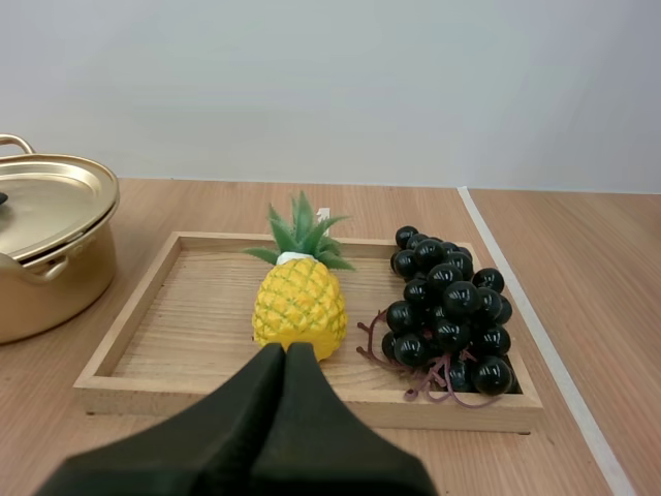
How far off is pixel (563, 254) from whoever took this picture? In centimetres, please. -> 37.8 centimetres
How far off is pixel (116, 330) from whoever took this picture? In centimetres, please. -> 25.6 centimetres
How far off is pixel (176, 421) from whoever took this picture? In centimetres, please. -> 6.7 centimetres
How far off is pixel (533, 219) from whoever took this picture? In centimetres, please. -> 43.0 centimetres
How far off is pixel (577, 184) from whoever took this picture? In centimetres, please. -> 48.2 centimetres
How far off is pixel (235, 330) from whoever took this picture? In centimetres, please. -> 27.9 centimetres
